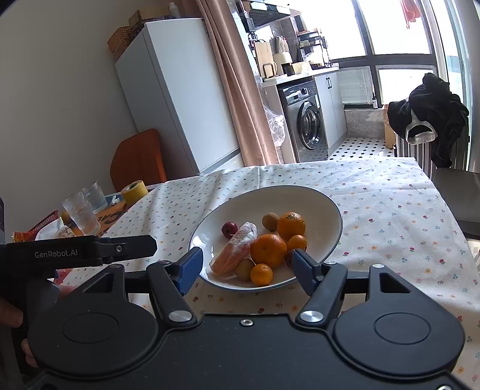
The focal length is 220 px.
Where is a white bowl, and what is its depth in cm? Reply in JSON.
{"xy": [322, 217], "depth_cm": 29.4}
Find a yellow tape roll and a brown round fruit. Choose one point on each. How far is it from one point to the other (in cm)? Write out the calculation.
Yellow tape roll: at (134, 191), depth ≈ 60.9 cm
Brown round fruit: at (242, 270), depth ≈ 25.6 cm
Gap across the image ≈ 34.7 cm
Depth gap = 60.9 - 25.6 = 35.3 cm
Total distance = √(gap across the image² + depth gap²) = √(34.7² + 35.3²) = 49.5 cm
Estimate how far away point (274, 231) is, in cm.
33.0
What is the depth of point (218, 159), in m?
1.246
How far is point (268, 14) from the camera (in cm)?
157.0
